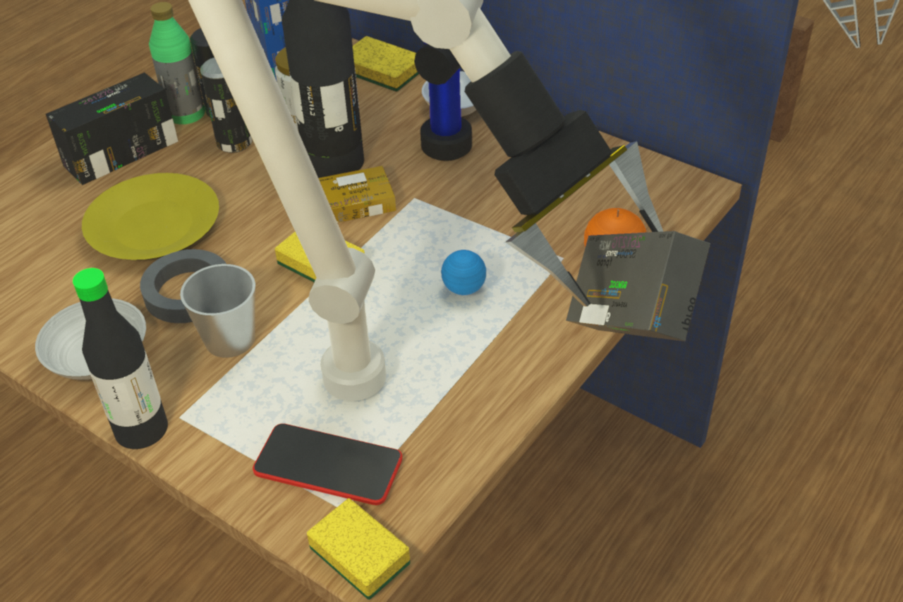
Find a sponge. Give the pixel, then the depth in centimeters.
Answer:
[384, 63], 171.7 centimeters

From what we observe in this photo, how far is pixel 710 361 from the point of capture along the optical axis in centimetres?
180.9

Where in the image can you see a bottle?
(118, 366)

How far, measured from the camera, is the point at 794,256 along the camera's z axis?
2.311 m

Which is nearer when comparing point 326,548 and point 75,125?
point 326,548

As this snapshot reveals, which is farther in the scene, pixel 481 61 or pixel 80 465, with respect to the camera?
pixel 80 465

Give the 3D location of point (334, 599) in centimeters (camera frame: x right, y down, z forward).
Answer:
(-11.6, 29.6, 108.8)

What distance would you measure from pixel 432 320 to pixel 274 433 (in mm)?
249

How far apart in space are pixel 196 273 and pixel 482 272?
13.52 inches

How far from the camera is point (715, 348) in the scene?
70.24 inches

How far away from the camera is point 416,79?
173.4 cm

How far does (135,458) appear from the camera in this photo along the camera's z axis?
120.6 centimetres

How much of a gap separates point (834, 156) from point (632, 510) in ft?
3.740

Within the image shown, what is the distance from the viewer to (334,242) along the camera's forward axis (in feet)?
3.669

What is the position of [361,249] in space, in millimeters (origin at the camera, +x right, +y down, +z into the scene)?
(-115, -65, 1401)

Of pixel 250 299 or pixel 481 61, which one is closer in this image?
pixel 481 61

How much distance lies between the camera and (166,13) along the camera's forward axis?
1.552 meters

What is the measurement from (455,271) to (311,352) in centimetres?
19.9

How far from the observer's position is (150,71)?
2903 mm
